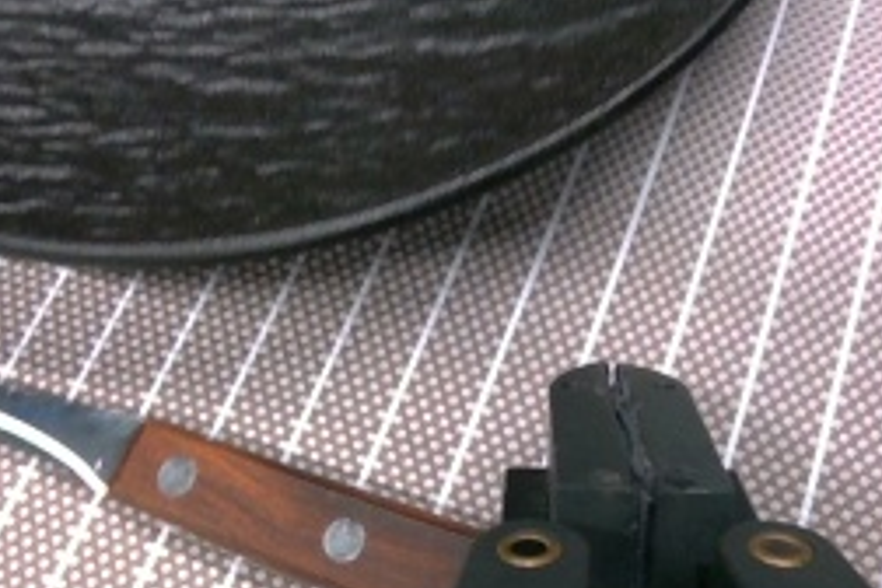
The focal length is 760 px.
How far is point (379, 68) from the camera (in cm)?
12.3
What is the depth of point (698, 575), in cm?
7.6
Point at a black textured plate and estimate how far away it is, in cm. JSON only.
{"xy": [99, 110], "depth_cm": 12.1}
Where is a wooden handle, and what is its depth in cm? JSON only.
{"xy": [278, 512], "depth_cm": 10.7}
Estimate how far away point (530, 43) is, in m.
0.120
